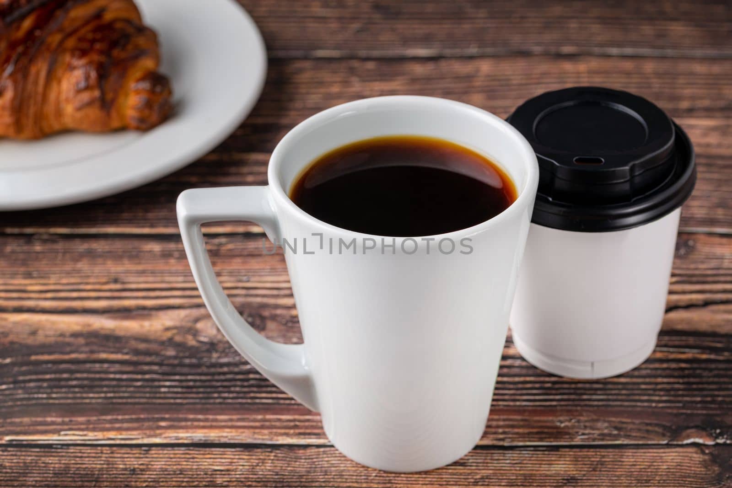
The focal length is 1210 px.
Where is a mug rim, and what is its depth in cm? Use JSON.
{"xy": [395, 99], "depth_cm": 40.7}
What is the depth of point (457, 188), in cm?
40.4
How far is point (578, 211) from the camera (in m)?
0.414
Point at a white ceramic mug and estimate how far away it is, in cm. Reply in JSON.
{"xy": [383, 292], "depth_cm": 37.1}
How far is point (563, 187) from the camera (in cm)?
41.8
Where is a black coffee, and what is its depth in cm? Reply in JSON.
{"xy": [404, 188], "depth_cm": 40.6}
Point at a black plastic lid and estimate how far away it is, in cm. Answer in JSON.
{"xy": [605, 158], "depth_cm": 41.4}
